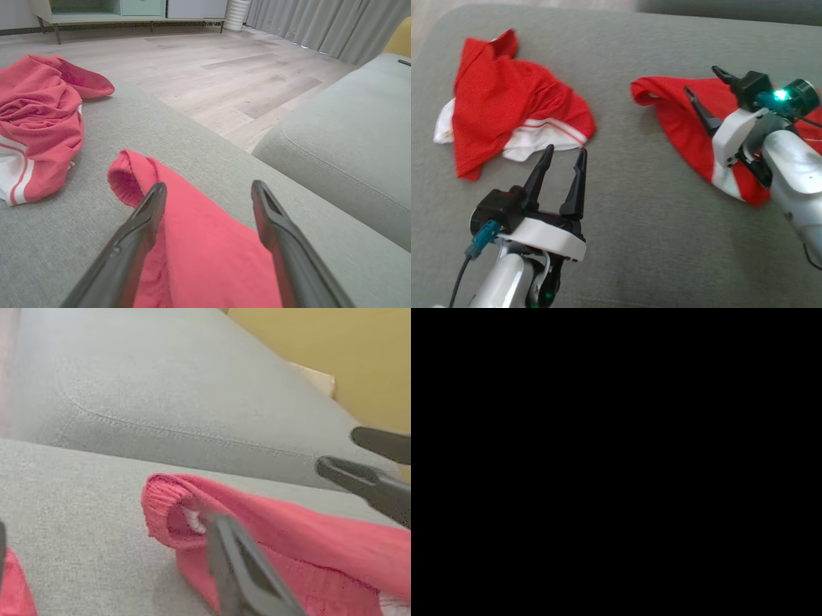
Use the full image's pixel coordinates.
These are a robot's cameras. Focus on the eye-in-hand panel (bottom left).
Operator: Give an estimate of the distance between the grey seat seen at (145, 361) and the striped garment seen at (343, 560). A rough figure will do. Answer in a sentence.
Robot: My estimate is 54 centimeters.
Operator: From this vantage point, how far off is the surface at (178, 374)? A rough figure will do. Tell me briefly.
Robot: 76 centimeters, roughly.
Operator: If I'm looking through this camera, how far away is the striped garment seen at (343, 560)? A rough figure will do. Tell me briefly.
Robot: Roughly 29 centimeters.
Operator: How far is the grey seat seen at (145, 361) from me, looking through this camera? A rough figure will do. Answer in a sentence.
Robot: The grey seat seen at (145, 361) sits about 77 centimeters away.
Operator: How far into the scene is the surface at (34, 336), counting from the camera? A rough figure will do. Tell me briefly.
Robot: 93 centimeters.
